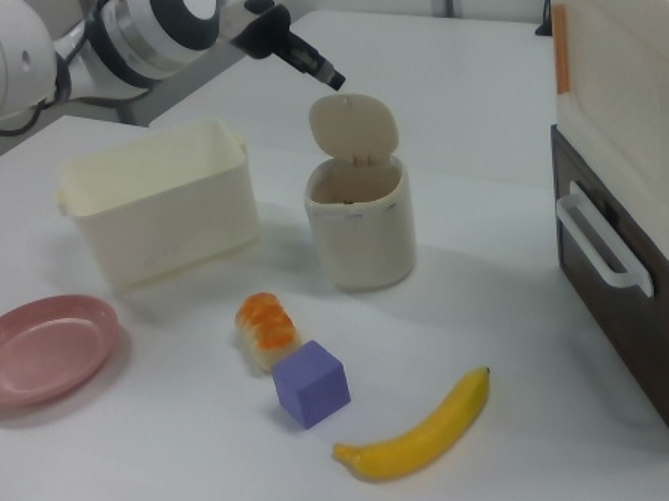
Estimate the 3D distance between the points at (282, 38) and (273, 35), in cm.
1.3
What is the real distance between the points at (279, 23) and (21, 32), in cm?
39.1
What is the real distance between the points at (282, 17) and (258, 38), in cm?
4.0
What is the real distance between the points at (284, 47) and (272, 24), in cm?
3.3
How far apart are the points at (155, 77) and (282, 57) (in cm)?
19.5
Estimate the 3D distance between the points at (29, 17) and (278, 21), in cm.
37.3
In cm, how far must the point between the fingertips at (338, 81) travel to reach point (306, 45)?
8.7
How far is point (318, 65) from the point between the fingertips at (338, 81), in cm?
10.2
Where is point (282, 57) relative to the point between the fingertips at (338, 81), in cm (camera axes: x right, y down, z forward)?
-6.0, -1.7, -8.6
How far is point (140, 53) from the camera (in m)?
0.93
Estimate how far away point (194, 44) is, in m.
0.93
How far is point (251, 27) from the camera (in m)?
1.06
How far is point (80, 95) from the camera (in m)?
0.94
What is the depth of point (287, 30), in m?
1.08
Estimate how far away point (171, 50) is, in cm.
92.4
